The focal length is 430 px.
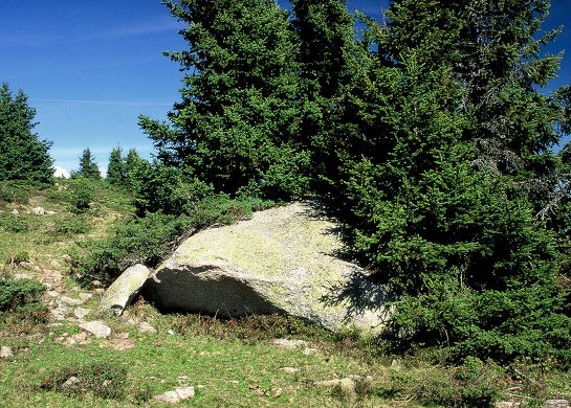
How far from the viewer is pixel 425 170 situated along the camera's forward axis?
14.0 meters

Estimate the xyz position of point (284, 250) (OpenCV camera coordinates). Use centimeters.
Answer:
(-4, 168, 1548)

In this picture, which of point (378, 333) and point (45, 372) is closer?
point (45, 372)

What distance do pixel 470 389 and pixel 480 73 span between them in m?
14.0

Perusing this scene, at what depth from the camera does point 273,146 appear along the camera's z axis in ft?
63.9

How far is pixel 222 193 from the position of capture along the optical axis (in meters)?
19.0

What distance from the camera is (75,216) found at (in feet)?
90.3

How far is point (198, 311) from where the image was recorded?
15.9 m

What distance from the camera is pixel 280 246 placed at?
15.6 m

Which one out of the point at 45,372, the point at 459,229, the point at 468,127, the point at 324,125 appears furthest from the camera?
the point at 324,125

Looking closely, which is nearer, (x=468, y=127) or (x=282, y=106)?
(x=468, y=127)

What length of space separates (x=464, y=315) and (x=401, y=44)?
34.7ft

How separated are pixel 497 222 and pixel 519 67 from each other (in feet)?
30.8

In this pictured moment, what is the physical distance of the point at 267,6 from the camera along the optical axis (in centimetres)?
2413

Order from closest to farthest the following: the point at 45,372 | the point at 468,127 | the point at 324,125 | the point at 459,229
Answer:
the point at 45,372 → the point at 459,229 → the point at 468,127 → the point at 324,125

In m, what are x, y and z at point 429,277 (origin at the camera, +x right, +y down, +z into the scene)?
(4.36, 2.24, 12.99)

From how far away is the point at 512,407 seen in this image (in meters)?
10.1

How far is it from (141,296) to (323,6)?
1678cm

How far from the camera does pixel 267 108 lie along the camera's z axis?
771 inches

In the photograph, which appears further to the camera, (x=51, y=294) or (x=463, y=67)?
(x=463, y=67)

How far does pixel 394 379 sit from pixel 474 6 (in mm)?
16200

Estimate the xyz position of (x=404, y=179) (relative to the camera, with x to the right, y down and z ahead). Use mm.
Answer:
(3775, -778, 13515)

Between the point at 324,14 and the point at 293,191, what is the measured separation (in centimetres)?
1005
